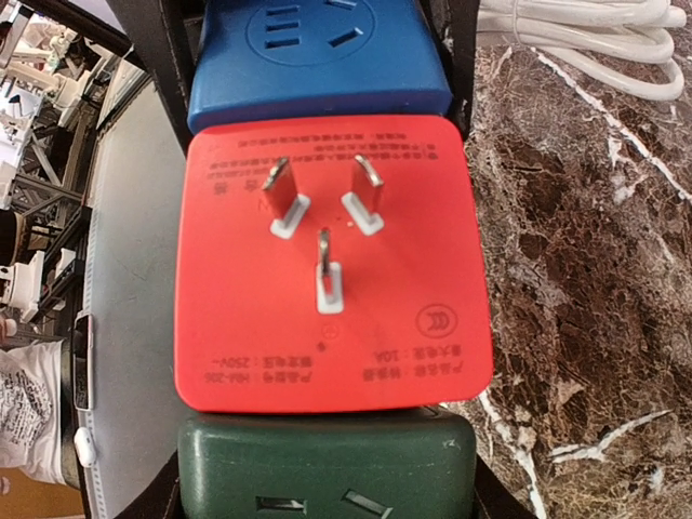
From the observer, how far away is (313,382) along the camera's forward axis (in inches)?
2.43

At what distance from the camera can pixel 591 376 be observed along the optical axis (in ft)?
0.523

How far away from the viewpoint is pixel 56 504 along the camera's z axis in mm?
1371

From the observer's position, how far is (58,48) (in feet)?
2.477

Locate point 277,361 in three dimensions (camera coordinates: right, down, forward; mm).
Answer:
(-10, 18, 63)

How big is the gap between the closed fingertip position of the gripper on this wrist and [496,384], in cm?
13.2

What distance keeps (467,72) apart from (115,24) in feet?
2.216

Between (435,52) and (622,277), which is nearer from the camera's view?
(435,52)

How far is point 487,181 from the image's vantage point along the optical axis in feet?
0.715

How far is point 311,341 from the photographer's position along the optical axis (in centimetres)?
6.3

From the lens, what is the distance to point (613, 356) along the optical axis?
15.5cm

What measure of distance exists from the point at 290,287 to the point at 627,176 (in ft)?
0.699

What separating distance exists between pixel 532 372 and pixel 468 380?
15.1 centimetres

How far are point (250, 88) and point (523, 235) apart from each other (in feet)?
0.596

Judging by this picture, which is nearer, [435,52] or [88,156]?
[435,52]

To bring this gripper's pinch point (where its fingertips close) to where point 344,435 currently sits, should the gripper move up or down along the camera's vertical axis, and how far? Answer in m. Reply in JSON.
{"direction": "up", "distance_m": 0.023}

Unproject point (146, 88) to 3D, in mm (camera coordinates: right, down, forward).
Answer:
(-362, -329, 594)

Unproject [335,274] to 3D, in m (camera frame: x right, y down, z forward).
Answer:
(0.000, 0.002, 0.065)

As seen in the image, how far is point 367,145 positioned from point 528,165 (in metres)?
0.177

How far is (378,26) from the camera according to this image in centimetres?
7.4

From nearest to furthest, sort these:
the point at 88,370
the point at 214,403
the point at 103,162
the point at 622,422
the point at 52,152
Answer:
the point at 214,403 < the point at 622,422 < the point at 88,370 < the point at 103,162 < the point at 52,152

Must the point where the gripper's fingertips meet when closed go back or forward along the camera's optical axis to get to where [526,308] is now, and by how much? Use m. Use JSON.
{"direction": "forward", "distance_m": 0.096}

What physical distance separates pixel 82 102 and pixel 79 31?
2.006 feet

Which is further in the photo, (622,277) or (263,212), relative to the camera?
(622,277)

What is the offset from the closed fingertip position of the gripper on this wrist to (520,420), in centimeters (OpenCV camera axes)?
(10.2, 3.6, 8.2)

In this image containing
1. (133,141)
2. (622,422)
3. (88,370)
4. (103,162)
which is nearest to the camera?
(622,422)

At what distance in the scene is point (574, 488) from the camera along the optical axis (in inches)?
5.78
